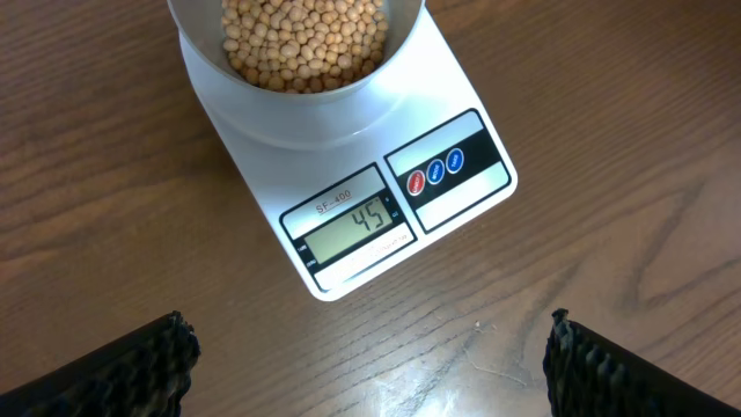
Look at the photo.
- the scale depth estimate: 0.23 m
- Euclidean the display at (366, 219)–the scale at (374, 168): 0.03 m
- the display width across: 0.02 m
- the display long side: 0.05 m
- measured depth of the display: 0.23 m
